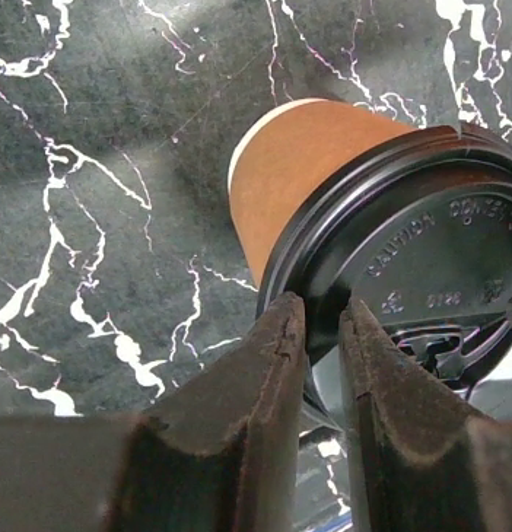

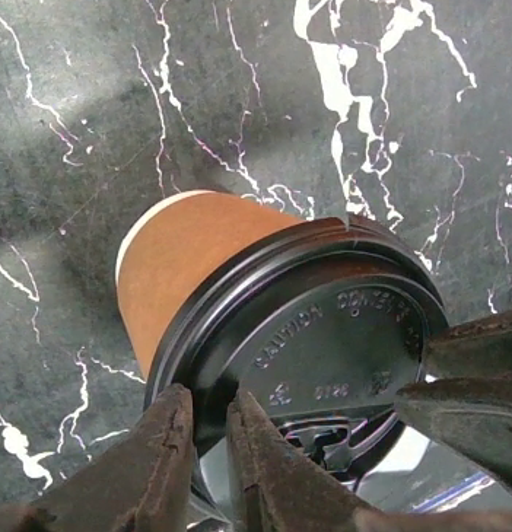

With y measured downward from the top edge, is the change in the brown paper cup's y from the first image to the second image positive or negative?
Positive.
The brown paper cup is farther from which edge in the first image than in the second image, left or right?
Left.
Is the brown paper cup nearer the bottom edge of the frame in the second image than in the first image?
Yes.
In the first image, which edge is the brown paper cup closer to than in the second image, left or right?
Right.
